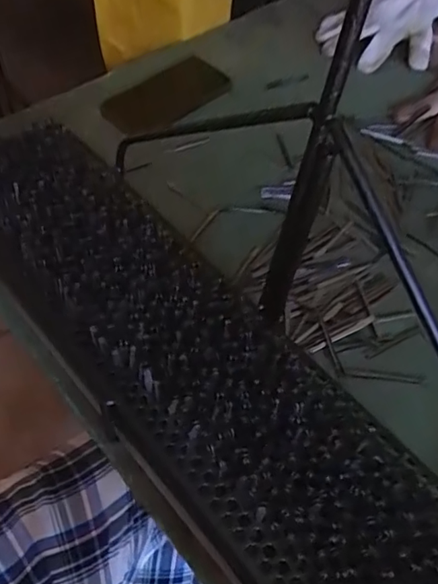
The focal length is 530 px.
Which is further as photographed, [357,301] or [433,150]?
[433,150]

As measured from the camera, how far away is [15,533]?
39.8 centimetres

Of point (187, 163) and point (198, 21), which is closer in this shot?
point (187, 163)

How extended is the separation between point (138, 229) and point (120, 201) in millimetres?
39

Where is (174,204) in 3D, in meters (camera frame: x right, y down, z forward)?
(-0.058, -0.108, 0.697)

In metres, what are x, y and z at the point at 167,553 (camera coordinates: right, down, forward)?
(-0.053, 0.270, 0.513)

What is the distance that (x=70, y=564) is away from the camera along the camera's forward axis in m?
0.402

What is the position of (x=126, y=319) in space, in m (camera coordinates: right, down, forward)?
(-0.069, 0.021, 0.393)

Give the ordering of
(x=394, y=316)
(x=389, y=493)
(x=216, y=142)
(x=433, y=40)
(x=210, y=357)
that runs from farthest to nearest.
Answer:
(x=433, y=40) → (x=216, y=142) → (x=394, y=316) → (x=210, y=357) → (x=389, y=493)

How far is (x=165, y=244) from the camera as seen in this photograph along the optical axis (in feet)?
1.489

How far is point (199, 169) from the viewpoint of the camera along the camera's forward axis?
2.204 feet

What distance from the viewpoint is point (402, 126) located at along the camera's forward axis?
2.360 feet

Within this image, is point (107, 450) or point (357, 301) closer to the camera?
point (107, 450)

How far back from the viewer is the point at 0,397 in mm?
1081

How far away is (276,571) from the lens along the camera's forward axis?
0.986 ft

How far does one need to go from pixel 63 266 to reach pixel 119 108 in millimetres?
344

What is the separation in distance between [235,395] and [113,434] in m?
0.114

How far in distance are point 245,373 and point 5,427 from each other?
83.6 cm

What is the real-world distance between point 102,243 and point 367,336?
253mm

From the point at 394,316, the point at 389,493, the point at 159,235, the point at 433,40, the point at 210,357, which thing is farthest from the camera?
the point at 433,40

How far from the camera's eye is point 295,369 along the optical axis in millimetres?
376

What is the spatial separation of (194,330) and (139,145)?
29.6 cm

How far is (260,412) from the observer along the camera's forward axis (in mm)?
350
